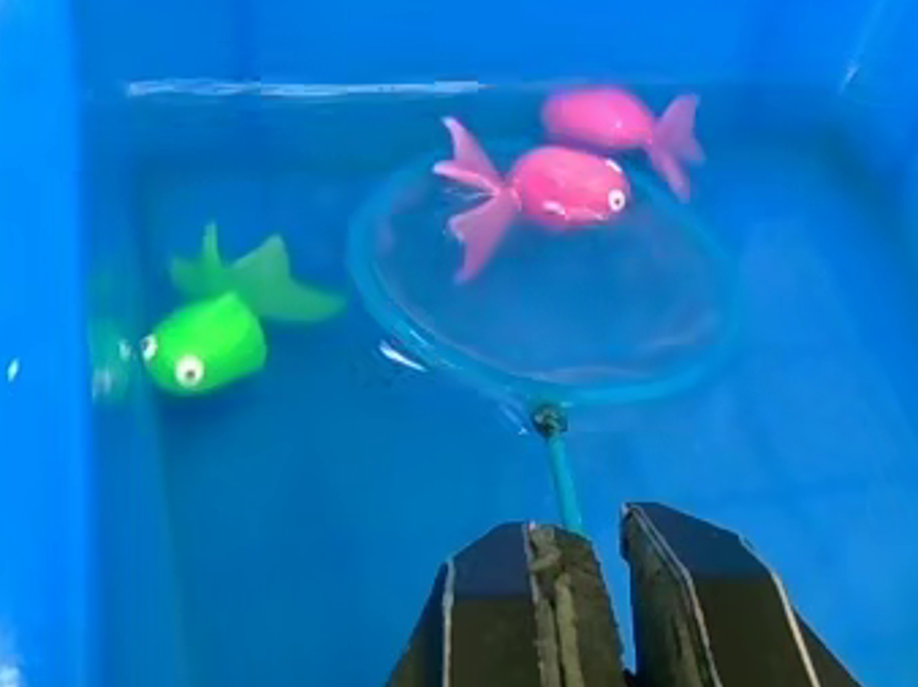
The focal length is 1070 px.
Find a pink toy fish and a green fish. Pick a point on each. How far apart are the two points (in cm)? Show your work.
Pink toy fish: at (609, 120), depth ≈ 23.5 cm
Green fish: at (210, 340), depth ≈ 17.4 cm
Difference across the image ≈ 9.0 cm
Depth difference = 23.5 − 17.4 = 6.1 cm
Straight-line distance = √(difference across the image² + depth difference²) = √(9.0² + 6.1²) = 10.9 cm
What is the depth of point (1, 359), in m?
0.113
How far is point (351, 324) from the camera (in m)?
0.194
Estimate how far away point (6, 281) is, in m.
0.120
